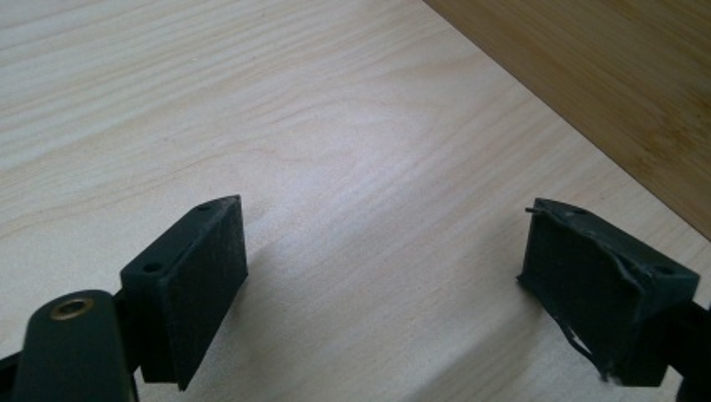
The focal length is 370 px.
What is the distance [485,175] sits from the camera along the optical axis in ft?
0.386

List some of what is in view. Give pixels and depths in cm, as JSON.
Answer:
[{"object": "box wall", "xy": [604, 76], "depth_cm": 10.9}]

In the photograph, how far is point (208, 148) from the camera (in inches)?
4.86

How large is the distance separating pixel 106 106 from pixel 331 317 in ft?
0.373

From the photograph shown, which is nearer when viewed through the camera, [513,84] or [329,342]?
[329,342]

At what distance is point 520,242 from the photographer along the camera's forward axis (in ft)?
0.350

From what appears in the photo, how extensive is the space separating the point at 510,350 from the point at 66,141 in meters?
0.156

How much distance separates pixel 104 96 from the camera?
135mm

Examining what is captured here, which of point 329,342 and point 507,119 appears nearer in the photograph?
point 329,342

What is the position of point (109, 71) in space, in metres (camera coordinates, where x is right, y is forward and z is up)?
(-0.096, 0.141, 0.051)

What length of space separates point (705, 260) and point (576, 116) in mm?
56

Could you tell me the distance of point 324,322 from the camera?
0.316 feet

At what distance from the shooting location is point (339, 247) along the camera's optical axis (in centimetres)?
10.7

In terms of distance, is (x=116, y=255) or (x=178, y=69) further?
(x=178, y=69)

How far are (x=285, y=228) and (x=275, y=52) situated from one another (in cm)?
7.8

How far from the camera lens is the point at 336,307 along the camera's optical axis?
98 millimetres

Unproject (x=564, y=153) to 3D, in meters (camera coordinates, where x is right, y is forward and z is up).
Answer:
(0.070, 0.121, 0.016)

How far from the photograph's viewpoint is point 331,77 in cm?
13.9
